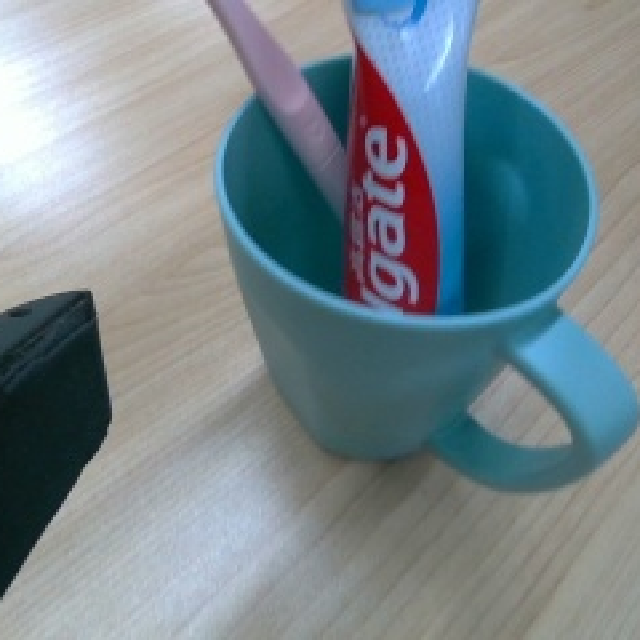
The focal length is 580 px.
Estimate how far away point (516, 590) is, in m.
0.179
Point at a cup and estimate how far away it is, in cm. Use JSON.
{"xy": [380, 374], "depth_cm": 13.0}
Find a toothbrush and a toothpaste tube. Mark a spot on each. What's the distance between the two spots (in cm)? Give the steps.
Toothbrush: pixel (278, 81), depth ≈ 13.7 cm
Toothpaste tube: pixel (404, 220), depth ≈ 13.2 cm
Difference in the image plane ≈ 4.5 cm
Depth difference = 13.7 − 13.2 = 0.5 cm
Distance = √(difference in the image plane² + depth difference²) = √(4.5² + 0.5²) = 4.5 cm
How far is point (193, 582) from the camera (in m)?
0.174
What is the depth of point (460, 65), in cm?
12.2
